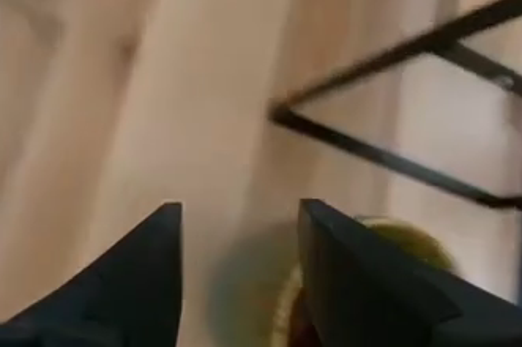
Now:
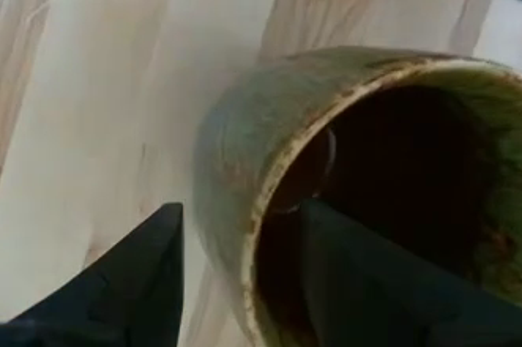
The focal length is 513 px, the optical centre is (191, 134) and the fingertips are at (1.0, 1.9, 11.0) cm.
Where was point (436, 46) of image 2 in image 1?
[361, 213]
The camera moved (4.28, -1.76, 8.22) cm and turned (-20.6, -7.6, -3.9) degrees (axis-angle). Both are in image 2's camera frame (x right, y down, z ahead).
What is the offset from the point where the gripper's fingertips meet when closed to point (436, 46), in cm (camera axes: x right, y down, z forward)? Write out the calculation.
Same point in image 1: (361, 213)
Lens distortion: small
Without the rotation = (361, 213) rotated by (20.6, 7.6, 3.9) degrees = (443, 40)
Parallax in x = 443 − 436 = 7 px, too small to triangulate
Depth ≈ 24.9 cm
Right of the camera = (x − centre x) × depth ÷ focal length = (436 − 191) × 24.9 ÷ 513 = 11.9 cm
Down from the camera = (y − centre y) × depth ÷ focal length = (46 − 134) × 24.9 ÷ 513 = -4.3 cm
Offset = (right, down, depth) − fingertips = (11.9, -4.3, 24.9) − (1.0, 1.9, 11.0) = (10.9, -6.2, 13.9) cm
Between the fingers? no
